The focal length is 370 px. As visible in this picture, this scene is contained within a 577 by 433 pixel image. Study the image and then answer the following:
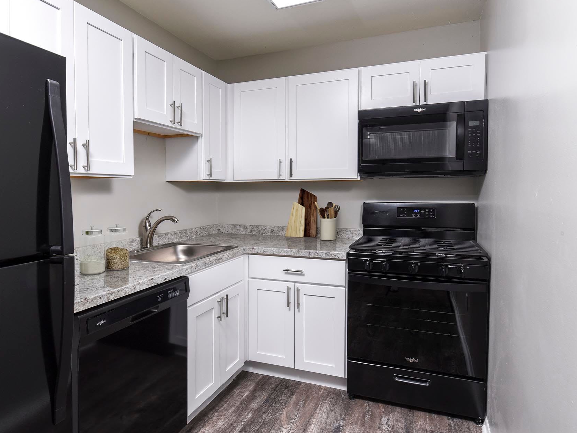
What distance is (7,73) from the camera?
0.79 m

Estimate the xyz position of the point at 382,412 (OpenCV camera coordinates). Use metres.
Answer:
(0.55, 1.14, 2.13)

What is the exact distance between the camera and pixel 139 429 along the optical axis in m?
1.54

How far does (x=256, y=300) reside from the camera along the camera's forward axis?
8.24 feet

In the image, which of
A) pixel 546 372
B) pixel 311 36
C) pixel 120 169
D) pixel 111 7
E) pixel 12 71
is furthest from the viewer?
pixel 311 36

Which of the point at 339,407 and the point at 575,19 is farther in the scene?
the point at 339,407

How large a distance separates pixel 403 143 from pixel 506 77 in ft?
2.56

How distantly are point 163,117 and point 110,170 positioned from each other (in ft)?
1.70

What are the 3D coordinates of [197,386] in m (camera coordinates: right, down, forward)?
(-0.49, 0.91, 1.97)

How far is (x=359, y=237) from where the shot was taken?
2871 mm

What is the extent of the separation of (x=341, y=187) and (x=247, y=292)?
1.13m

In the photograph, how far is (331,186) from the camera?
3.00m

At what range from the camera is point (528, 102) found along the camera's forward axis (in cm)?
127

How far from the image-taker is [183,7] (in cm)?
237

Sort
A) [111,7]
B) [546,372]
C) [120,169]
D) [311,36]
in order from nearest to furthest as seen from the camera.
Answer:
[546,372] → [120,169] → [111,7] → [311,36]

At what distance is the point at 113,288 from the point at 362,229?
6.31ft

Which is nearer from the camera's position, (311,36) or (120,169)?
(120,169)

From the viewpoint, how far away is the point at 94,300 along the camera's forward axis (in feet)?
4.40

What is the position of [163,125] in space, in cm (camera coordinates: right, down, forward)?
(-74, -54, 216)

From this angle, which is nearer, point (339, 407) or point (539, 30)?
point (539, 30)

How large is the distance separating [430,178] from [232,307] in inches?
66.5

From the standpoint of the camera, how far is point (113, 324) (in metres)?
1.42

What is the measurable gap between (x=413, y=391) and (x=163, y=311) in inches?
58.3
